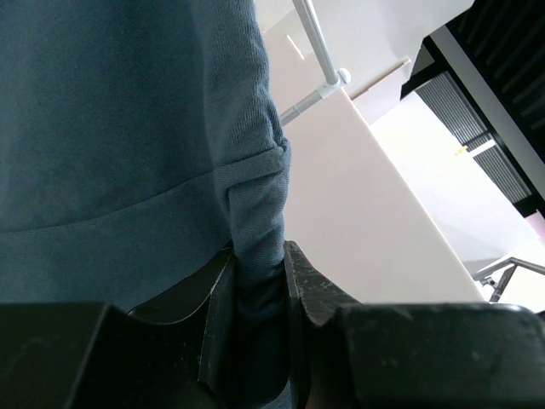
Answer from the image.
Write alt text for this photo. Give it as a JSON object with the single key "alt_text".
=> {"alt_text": "A black gripper pinches a dark blue-grey piece of cloth, with a white surface and a white rod behind it."}
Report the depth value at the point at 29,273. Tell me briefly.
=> It's 17.0 cm away.
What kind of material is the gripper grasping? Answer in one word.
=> Fabric
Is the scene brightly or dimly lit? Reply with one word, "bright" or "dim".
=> bright
